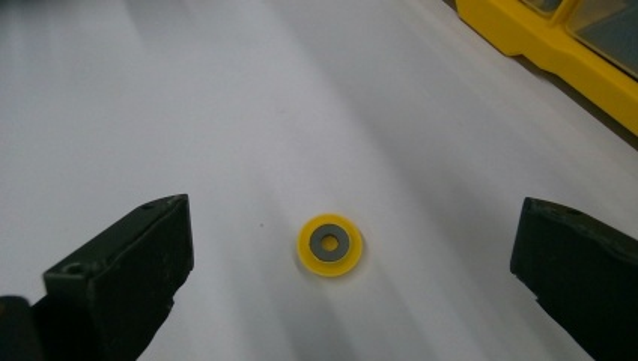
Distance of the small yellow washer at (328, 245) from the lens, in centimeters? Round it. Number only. 15
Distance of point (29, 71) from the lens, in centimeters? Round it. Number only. 22
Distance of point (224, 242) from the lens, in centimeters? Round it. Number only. 16
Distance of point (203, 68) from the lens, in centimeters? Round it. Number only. 22
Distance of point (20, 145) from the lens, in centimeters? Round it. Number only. 19
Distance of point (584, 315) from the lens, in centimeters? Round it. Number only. 7
